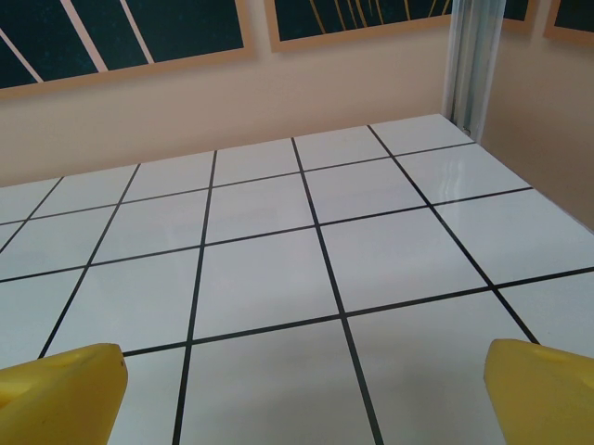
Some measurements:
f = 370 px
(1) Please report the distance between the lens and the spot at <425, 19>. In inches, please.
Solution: 17.1 inches
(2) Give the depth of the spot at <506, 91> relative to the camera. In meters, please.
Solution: 0.420 meters
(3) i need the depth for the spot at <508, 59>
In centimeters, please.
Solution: 40.8 centimeters
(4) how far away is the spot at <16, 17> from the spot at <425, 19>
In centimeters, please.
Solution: 45.1 centimeters
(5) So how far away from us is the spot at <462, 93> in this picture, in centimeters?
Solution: 46.9 centimeters
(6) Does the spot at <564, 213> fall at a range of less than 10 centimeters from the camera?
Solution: no
